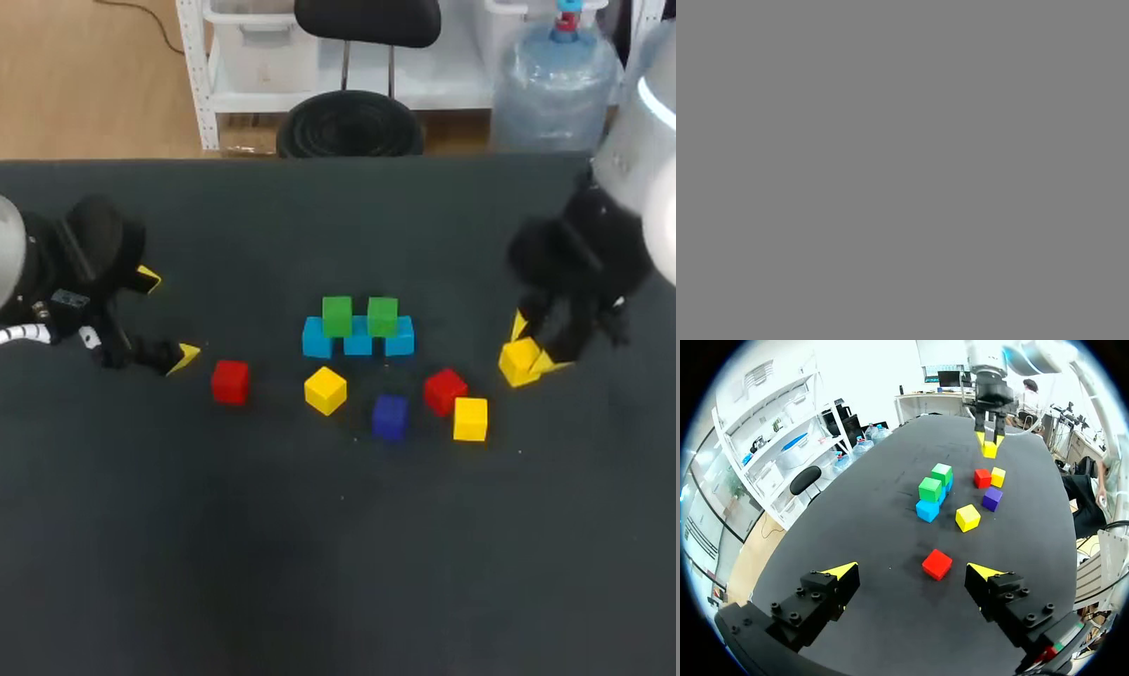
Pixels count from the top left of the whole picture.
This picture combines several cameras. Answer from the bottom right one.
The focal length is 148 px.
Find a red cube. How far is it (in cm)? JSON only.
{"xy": [937, 564], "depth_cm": 18.4}
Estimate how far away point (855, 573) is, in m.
0.098
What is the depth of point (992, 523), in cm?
23.9
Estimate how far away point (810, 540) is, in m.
0.280
